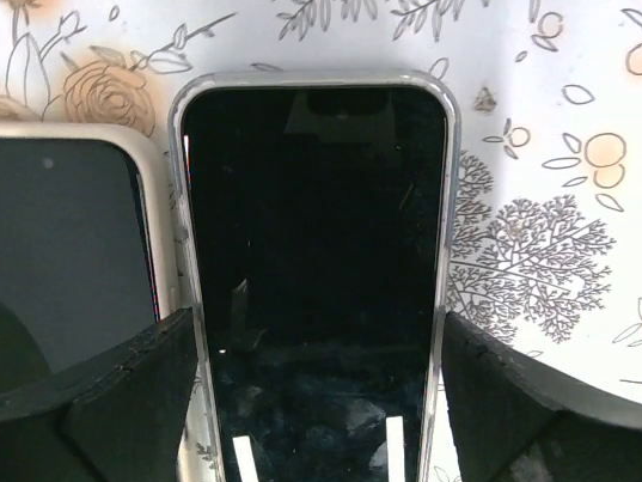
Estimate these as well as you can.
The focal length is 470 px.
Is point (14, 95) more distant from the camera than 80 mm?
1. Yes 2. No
1
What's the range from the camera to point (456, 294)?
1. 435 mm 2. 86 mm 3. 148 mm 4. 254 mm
3
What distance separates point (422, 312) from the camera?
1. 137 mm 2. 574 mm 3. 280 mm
1
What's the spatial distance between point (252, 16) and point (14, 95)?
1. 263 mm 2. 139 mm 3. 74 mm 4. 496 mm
3
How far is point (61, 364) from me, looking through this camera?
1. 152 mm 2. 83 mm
1
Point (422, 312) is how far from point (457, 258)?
21 mm.
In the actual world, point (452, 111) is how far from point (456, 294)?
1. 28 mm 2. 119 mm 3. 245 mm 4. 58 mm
4
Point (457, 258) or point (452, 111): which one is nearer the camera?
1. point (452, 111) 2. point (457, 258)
1
